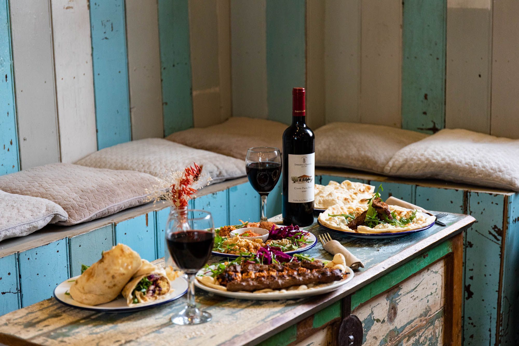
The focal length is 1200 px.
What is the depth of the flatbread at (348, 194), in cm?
291.9
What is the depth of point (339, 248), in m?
2.52
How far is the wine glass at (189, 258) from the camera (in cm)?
223.3
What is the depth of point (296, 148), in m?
2.67
